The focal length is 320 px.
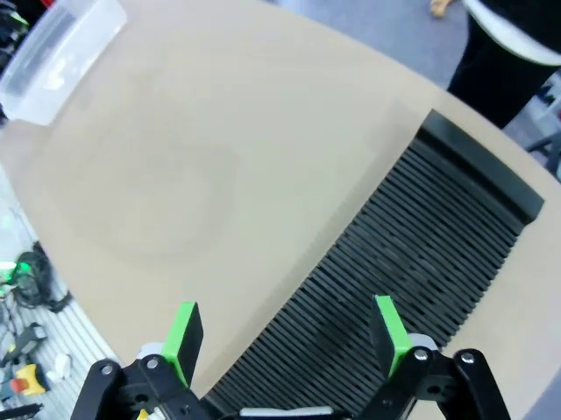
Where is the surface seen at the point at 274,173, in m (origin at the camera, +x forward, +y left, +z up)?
(0.399, 0.011, 0.054)

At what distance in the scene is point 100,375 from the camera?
0.087m

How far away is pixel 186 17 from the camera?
0.489m

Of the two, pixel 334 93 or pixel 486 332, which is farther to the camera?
pixel 334 93

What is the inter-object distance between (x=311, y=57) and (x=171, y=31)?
279 millimetres

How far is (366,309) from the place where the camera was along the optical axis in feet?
1.096

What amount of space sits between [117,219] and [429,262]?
1.428ft

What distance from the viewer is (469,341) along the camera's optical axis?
0.308 m

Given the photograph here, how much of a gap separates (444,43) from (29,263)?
159.6 centimetres

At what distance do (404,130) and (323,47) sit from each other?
0.174 metres

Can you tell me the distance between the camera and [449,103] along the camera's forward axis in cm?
36.4

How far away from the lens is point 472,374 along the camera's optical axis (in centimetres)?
8.4

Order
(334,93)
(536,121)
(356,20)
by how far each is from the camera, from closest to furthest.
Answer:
(334,93) < (536,121) < (356,20)

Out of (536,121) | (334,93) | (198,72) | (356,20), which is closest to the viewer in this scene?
(334,93)

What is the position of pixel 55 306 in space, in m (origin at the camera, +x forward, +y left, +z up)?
(0.603, 0.548, -0.216)

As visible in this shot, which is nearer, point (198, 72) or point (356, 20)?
point (198, 72)

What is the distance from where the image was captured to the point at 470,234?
321mm

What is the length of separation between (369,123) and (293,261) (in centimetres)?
19.7

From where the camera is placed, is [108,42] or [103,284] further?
[108,42]

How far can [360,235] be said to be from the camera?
0.351 metres

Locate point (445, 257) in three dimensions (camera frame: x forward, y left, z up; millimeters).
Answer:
(325, -183, -46)

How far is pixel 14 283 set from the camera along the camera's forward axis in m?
0.600

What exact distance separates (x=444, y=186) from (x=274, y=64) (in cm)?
29.0
